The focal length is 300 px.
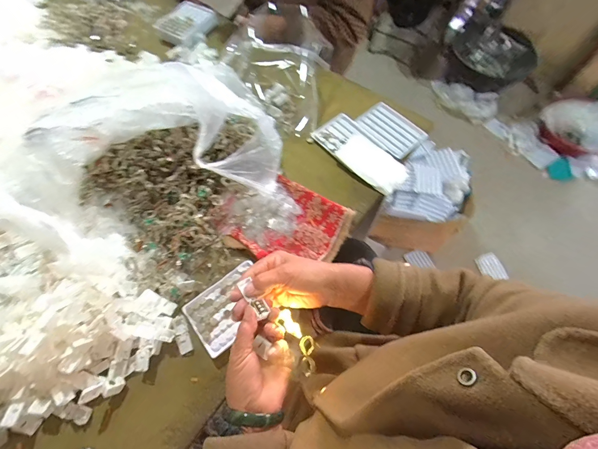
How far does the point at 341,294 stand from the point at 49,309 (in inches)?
15.44

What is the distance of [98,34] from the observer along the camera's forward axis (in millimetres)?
743

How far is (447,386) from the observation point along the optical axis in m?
0.188

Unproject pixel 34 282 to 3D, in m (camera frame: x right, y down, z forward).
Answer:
(-0.389, 0.086, 0.436)

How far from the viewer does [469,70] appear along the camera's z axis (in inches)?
57.12

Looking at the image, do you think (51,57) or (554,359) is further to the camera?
(51,57)

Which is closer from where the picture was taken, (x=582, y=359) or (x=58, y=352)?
(x=582, y=359)

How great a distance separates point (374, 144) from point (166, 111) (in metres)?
0.389

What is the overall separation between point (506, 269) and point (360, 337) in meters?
0.999

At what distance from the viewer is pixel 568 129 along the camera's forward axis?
4.220 ft

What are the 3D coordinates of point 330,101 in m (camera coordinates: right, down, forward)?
(0.071, -0.280, 0.678)

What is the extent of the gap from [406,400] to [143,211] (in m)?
0.497

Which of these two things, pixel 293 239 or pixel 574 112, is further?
pixel 574 112

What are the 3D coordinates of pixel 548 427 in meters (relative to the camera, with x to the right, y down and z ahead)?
(0.124, 0.101, 0.148)

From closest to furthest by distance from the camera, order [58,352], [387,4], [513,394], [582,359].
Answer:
1. [513,394]
2. [582,359]
3. [58,352]
4. [387,4]

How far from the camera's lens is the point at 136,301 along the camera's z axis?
44.1 cm

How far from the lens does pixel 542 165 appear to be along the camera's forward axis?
1.373 metres

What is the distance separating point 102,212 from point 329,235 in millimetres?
393

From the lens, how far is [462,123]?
5.020ft

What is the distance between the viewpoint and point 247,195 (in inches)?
20.91

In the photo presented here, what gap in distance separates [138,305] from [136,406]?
0.137 metres

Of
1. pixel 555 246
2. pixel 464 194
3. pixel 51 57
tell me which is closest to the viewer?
pixel 51 57

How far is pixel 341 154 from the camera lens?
1.945ft
